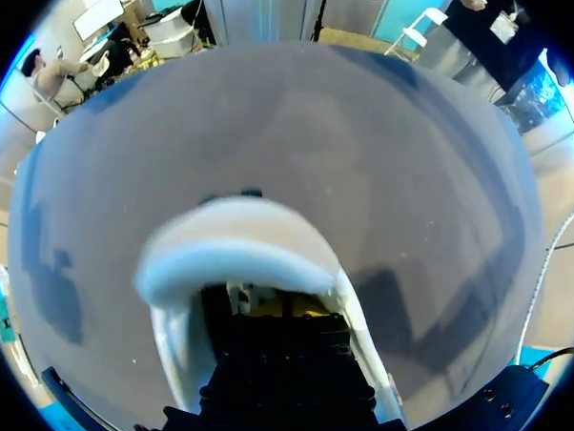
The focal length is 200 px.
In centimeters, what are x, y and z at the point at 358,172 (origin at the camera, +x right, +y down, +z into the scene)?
(6.6, -4.0, 17.3)

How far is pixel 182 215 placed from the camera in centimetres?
15.5

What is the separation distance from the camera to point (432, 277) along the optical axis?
15.6 centimetres

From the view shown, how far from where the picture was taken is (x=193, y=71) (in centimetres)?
19.3

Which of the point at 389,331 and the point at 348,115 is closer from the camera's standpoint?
the point at 389,331

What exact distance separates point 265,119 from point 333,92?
88 millimetres

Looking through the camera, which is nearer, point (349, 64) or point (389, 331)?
point (389, 331)

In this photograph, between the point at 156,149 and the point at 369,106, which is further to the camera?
the point at 369,106

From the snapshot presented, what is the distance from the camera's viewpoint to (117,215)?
0.495 feet

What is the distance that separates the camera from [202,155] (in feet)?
0.55

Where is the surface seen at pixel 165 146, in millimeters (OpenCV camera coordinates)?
(-123, -70, 168)

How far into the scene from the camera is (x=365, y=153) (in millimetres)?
178

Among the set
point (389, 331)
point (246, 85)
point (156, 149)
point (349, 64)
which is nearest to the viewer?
point (389, 331)

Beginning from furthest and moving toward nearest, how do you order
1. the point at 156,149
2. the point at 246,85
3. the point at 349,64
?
the point at 349,64 → the point at 246,85 → the point at 156,149

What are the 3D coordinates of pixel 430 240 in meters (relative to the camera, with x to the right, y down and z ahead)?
(0.143, 0.025, 0.164)

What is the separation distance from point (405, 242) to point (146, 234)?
0.24m

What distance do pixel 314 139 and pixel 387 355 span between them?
0.710 feet

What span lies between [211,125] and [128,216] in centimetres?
12.2

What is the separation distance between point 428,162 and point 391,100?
0.299 ft

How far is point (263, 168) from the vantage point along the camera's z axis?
168 millimetres

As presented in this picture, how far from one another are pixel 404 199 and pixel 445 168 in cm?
9.1

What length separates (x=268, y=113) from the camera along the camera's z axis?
18.1 cm

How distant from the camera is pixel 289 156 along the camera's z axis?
0.17 metres
